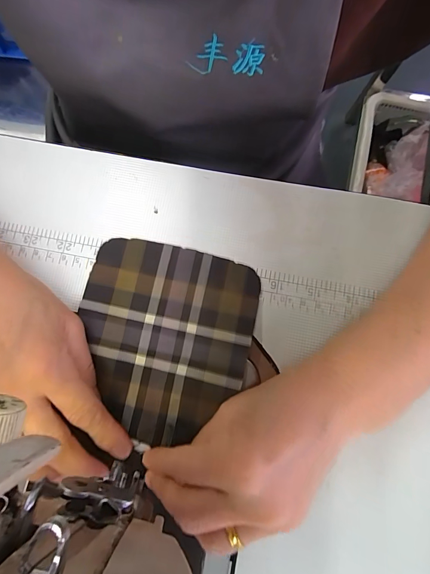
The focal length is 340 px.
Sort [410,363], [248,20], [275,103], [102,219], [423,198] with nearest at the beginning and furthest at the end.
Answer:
[248,20]
[410,363]
[275,103]
[102,219]
[423,198]

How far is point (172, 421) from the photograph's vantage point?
21.8 cm

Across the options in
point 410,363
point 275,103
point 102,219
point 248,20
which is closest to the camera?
point 248,20

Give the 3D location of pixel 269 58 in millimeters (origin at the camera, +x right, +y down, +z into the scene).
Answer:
(30, -126, 179)

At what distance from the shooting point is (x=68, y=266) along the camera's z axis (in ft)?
0.762

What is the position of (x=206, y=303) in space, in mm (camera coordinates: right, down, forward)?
(-7, 11, 231)

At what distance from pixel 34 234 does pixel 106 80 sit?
0.117 meters

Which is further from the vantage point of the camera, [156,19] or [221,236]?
[221,236]

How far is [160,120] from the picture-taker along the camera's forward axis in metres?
0.235

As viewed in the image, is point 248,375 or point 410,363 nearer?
point 410,363

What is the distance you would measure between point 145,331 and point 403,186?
77.9 cm

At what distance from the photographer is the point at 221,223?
237 millimetres

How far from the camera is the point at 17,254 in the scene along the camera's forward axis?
0.232 metres

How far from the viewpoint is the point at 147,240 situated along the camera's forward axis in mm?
235

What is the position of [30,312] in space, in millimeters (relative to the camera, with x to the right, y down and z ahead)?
(-105, 14, 186)

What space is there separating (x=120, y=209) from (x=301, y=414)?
6.88 inches

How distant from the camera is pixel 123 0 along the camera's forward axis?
0.169m

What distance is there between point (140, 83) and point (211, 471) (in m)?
0.226

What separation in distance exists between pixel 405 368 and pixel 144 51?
0.231 metres

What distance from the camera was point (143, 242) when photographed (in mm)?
235

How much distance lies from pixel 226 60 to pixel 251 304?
148 mm

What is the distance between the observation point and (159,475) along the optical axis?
0.200 meters
